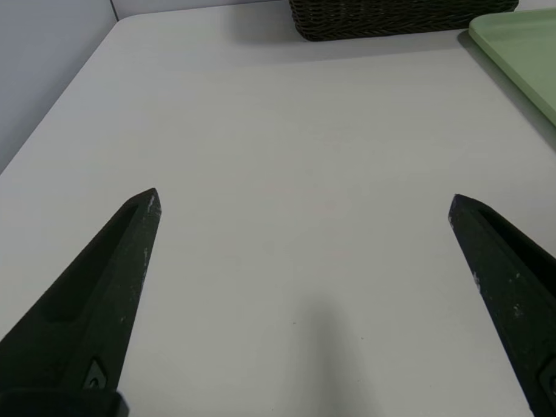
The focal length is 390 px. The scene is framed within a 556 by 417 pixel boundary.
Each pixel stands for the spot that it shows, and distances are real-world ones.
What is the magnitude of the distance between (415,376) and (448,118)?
217 mm

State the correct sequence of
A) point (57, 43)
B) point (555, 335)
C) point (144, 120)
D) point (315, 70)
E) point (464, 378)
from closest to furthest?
point (555, 335), point (464, 378), point (144, 120), point (315, 70), point (57, 43)

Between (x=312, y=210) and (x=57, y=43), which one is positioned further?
(x=57, y=43)

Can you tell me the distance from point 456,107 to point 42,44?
0.403m

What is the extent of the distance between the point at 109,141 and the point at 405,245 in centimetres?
25.7

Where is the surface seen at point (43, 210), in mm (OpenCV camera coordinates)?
(-169, 1, 277)

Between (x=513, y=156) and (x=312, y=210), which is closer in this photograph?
(x=312, y=210)

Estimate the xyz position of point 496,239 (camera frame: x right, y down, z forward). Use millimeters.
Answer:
(55, 8, 99)

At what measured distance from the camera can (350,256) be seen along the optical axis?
22.6cm

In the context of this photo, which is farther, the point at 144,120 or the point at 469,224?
the point at 144,120

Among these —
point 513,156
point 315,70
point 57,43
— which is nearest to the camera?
point 513,156

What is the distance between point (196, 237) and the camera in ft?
0.810

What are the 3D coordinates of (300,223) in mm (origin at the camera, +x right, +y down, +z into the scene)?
(14, 9, 248)

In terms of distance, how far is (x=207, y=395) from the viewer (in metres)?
0.176

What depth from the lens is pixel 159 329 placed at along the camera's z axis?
0.664ft

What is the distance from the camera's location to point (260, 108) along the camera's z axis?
1.152ft

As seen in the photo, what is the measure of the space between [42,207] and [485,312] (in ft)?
0.957

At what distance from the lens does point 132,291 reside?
9.7 cm

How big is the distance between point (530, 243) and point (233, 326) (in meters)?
0.144

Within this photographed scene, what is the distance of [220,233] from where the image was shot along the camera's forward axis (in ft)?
0.812

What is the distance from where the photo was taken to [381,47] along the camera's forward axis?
41.8 centimetres

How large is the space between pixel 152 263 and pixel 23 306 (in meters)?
0.075

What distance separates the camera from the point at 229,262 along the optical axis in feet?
0.755
